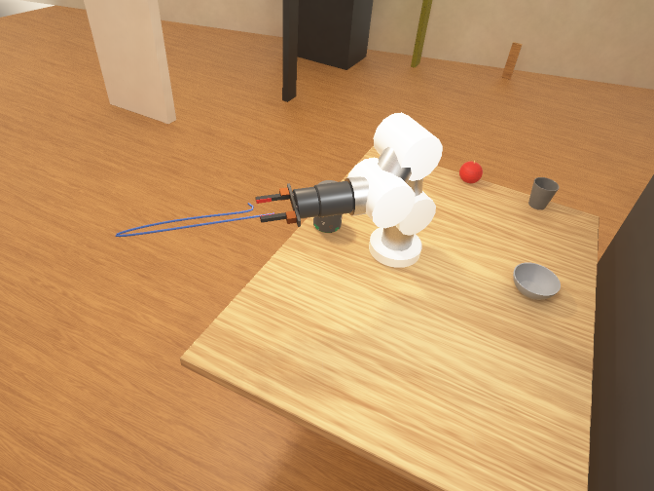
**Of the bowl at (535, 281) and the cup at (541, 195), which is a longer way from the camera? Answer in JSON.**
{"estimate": "cup"}

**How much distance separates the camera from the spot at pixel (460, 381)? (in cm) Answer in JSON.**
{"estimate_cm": 93.5}

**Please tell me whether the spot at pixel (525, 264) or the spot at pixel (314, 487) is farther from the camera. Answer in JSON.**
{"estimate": "spot at pixel (314, 487)"}

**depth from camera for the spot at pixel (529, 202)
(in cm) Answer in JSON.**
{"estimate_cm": 143.8}

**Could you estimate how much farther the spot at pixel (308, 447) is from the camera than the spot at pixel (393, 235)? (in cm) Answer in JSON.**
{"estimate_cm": 32.9}

